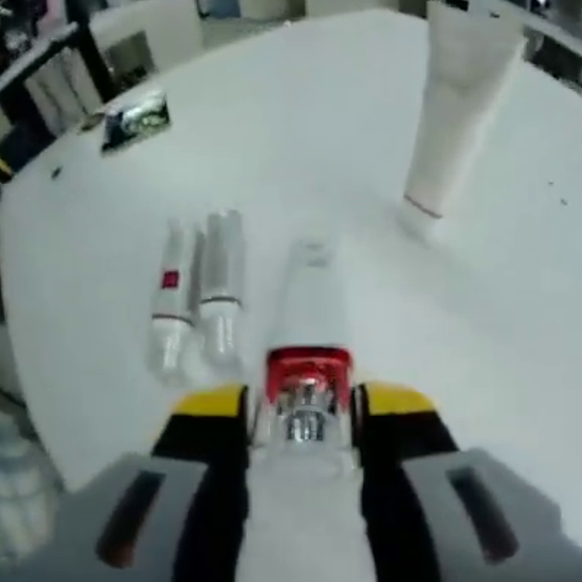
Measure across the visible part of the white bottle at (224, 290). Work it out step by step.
Actual size ≈ 3.1 cm
Edge pixels: (199, 289), (242, 291)
Apparent size = √((242 − 199)² + (291 − 289)²) = 43 px
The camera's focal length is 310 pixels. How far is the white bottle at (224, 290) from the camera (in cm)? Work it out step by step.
Depth = focal length × actual size / apparent size = 310 × 3.1 / 43 = 22.3 cm
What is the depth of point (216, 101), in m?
0.40
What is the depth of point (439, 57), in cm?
14.2
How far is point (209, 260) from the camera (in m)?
0.22
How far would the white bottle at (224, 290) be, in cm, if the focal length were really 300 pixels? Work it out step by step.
Depth = focal length × actual size / apparent size = 300 × 3.1 / 43 = 21.6 cm
